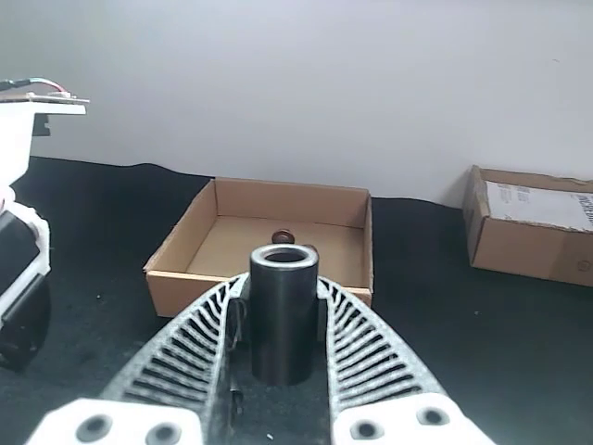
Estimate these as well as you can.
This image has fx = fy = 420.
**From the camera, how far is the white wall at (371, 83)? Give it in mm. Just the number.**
424

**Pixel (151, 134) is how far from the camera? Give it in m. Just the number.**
0.514

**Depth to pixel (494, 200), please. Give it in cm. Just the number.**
39.8

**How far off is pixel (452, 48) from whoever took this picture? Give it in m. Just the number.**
0.392

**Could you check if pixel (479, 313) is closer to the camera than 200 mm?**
no

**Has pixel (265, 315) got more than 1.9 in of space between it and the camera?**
yes

